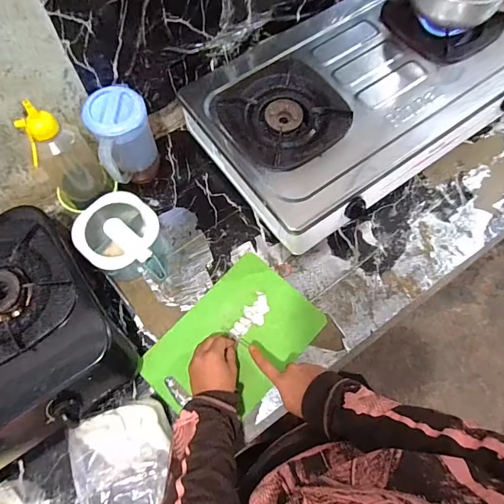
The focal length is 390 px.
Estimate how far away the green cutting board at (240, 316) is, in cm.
69.7
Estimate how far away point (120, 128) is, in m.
0.692
